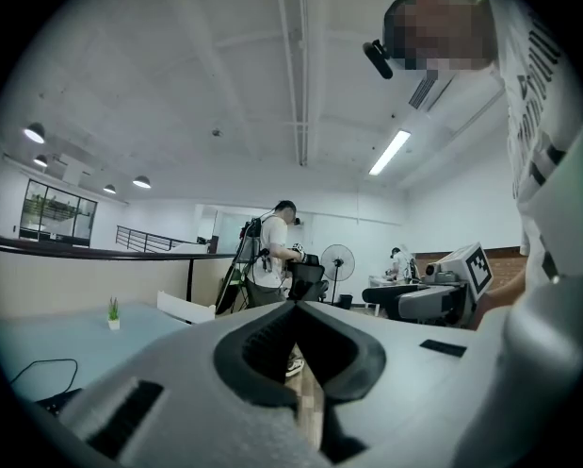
Is the spot at pixel (309, 117) more remote from the camera than the spot at pixel (272, 196)? Answer yes or no.
=> No.
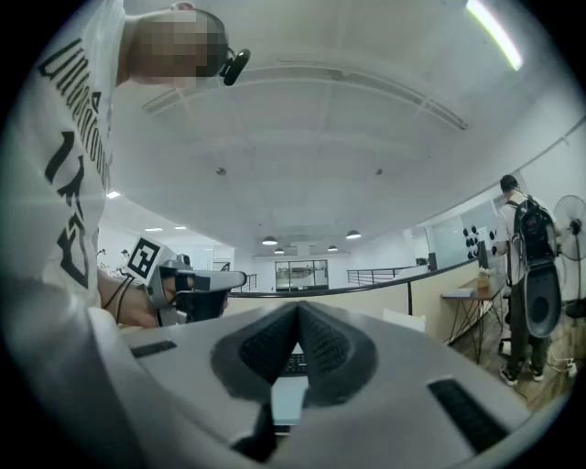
Is the spot at pixel (291, 109) more remote from the camera than the spot at pixel (303, 163)? Answer yes or no.
=> No.
